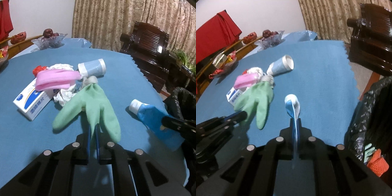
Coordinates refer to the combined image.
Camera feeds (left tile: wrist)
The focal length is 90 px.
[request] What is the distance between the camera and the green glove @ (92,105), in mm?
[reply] The depth is 146 mm.
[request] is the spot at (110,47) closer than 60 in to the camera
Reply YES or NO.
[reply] NO
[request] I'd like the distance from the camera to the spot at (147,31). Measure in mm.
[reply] Close to 1212 mm.
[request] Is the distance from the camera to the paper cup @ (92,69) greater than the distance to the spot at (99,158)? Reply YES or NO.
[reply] YES
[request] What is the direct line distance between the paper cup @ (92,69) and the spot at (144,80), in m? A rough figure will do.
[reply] roughly 0.21 m
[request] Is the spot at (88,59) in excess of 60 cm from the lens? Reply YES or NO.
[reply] NO
